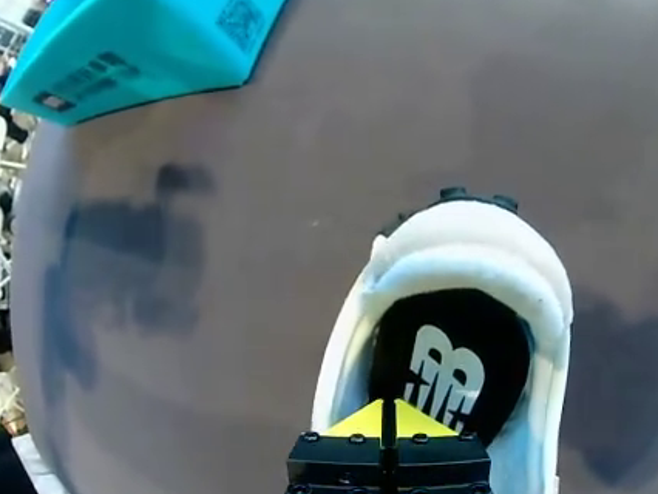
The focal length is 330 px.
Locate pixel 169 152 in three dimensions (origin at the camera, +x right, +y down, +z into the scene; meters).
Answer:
(-0.140, -0.083, 0.248)

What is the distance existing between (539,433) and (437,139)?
0.163 meters

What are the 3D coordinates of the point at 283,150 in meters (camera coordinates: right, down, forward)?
(-0.032, -0.064, 0.211)

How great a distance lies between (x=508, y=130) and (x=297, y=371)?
0.199 meters

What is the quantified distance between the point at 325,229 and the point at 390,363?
0.340 feet

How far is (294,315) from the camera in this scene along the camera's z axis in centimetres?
19.8

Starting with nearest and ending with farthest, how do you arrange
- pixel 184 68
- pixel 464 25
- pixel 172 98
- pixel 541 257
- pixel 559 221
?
pixel 541 257 → pixel 559 221 → pixel 464 25 → pixel 184 68 → pixel 172 98

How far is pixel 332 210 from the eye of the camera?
0.196 metres

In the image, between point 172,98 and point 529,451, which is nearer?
point 529,451

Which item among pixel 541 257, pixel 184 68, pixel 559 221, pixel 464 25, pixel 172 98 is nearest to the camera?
pixel 541 257

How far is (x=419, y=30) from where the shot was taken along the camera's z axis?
7.47 inches

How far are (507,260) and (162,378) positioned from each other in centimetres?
27.2

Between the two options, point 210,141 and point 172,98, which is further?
point 172,98

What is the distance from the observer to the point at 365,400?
116mm

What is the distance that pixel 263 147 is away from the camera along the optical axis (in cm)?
21.6

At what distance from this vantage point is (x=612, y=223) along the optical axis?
5.51 inches

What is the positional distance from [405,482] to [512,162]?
0.567 feet

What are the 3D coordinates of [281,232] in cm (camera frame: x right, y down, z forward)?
(-3.0, -1.0, 20.5)

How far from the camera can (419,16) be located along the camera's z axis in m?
0.191

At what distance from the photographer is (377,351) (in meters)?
0.108

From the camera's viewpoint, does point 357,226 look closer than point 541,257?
No

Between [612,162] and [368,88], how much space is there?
0.166 m

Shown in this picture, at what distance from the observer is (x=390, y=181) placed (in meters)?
0.186
